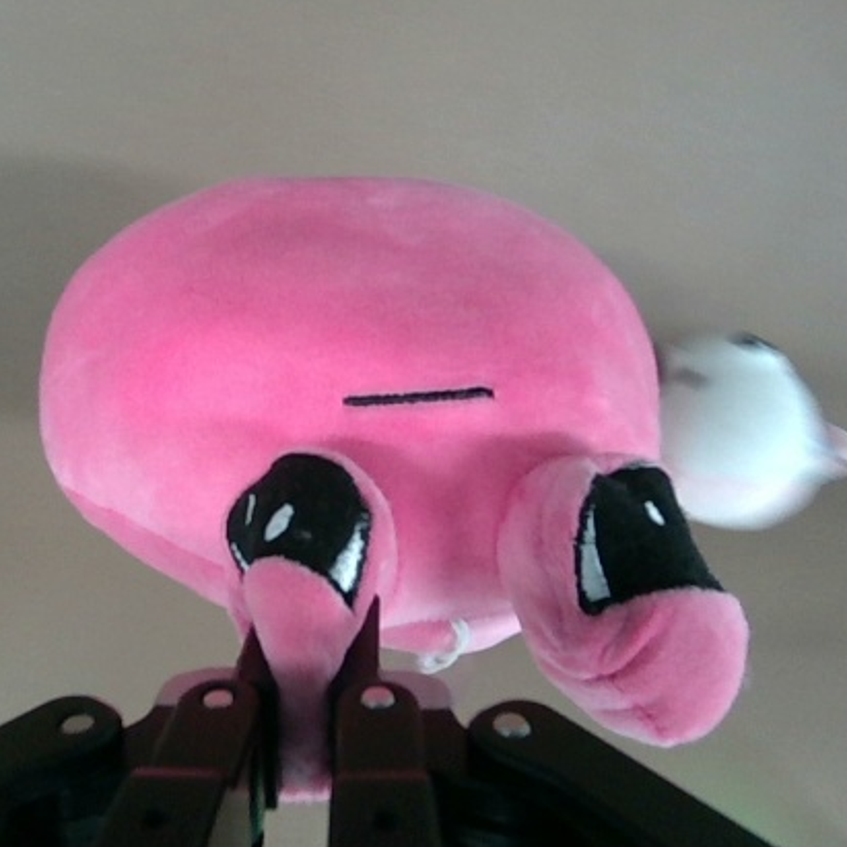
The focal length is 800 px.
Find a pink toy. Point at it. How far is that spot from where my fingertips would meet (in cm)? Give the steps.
Where the fingertips would meet: pixel (316, 669), depth ≈ 16.4 cm
Pink toy: pixel (330, 394), depth ≈ 18.5 cm
Ahead = object depth - fingertip depth = 18.5 - 16.4 = 2.1 cm
Right of the fingertips ≈ 0.2 cm
Down from the fingertips ≈ -5.6 cm
Distance = √(ahead² + right² + down²) = √(2.1² + 0.2² + (-5.6)²) = 6.0 cm
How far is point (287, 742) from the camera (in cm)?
12.6
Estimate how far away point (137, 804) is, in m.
0.089
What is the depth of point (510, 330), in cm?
19.3
